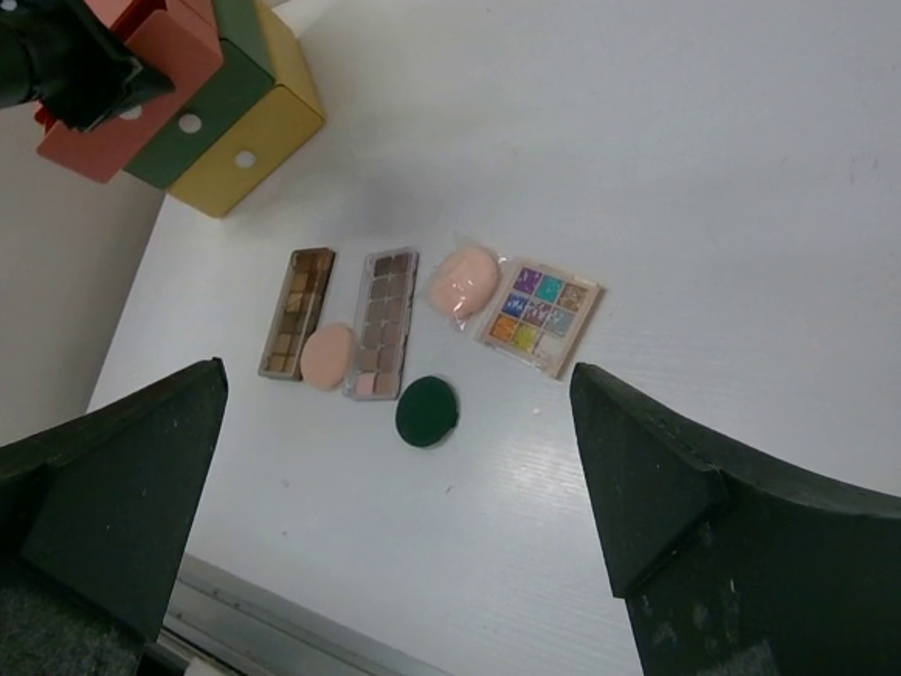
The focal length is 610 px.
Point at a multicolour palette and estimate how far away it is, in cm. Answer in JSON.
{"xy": [545, 304], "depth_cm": 42.1}
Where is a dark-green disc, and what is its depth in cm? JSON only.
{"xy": [427, 416], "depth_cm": 44.2}
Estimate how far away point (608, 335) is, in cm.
39.1
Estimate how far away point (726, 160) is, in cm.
38.7
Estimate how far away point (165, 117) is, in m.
0.497
